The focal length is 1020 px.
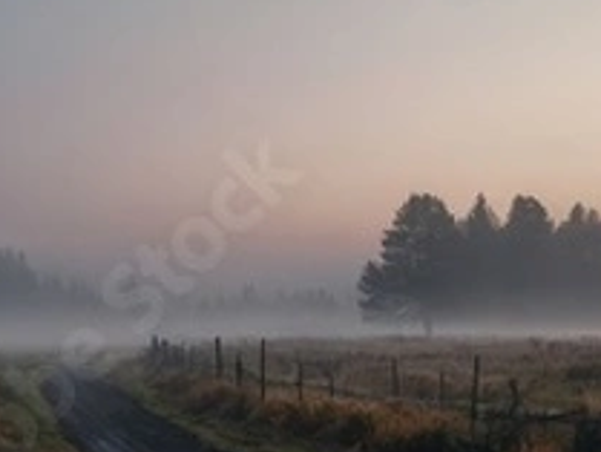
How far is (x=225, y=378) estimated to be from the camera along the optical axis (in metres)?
39.4

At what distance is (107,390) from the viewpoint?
43419 millimetres

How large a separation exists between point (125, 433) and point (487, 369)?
20087 mm

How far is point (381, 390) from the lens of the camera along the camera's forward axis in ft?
107

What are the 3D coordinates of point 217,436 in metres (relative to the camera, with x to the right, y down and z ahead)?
(-2.09, 5.22, 25.25)

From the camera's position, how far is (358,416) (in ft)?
73.3

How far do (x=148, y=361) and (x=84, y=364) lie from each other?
13234mm

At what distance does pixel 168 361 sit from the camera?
56675mm

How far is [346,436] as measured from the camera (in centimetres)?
2210

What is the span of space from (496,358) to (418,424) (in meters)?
31.3

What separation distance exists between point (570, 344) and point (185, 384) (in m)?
34.5

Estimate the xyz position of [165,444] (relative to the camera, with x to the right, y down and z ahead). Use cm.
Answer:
(-319, 515, 2377)

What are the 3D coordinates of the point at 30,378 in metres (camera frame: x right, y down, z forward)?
(-13.65, 7.73, 50.26)

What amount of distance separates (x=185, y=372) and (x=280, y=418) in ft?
65.6

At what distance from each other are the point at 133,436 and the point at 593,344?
45.3 meters

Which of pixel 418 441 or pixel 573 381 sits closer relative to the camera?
pixel 418 441

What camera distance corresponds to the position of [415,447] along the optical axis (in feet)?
63.3

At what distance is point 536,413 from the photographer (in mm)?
21847

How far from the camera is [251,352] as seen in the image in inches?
2615
